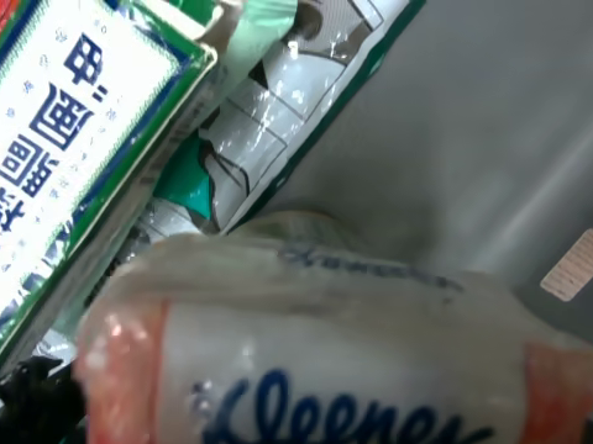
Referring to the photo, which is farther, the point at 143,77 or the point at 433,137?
the point at 433,137

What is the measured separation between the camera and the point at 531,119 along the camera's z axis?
0.14 metres

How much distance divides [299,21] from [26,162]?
8.0 centimetres

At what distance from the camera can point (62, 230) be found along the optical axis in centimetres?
7.8

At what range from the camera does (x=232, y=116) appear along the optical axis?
0.394ft

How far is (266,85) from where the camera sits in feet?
0.39

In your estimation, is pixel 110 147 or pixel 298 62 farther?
pixel 298 62

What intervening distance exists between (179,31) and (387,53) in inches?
3.34

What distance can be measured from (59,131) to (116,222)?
0.083ft

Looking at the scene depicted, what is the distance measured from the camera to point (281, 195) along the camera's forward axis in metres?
0.14

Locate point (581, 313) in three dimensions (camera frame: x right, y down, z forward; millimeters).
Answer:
(88, 28, 124)

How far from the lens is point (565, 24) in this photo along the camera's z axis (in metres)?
0.14

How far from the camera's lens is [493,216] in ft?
0.50

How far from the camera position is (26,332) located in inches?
3.43

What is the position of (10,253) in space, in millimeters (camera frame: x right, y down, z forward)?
(-57, 6, 78)

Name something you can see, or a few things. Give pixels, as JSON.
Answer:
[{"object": "Kleenex pack", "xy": [362, 358]}]

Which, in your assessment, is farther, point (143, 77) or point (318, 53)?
point (318, 53)

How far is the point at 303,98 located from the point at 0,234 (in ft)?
0.28
